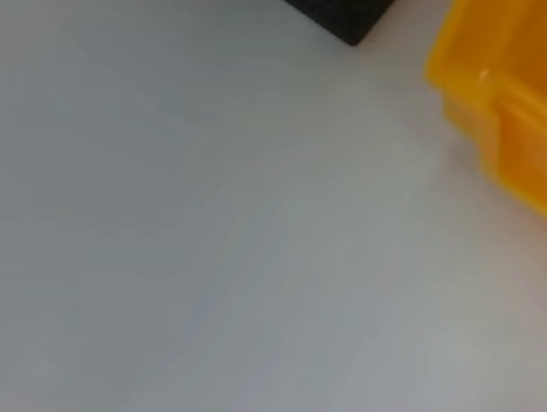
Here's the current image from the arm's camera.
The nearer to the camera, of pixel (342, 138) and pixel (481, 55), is pixel (481, 55).
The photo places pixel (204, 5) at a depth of 26.3 cm.
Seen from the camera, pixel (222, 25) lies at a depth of 26.1 cm.
